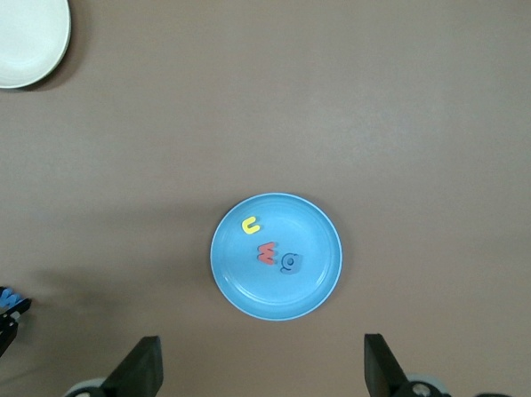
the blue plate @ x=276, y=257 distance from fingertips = 37 cm
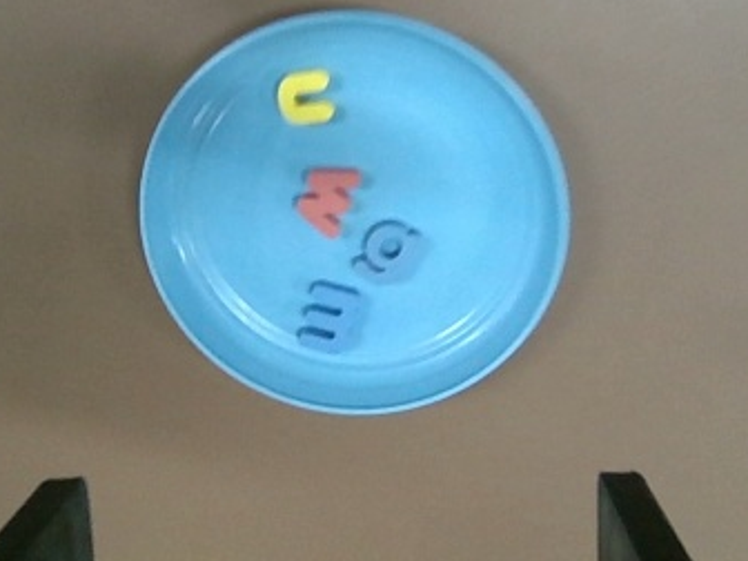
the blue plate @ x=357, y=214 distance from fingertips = 26 cm
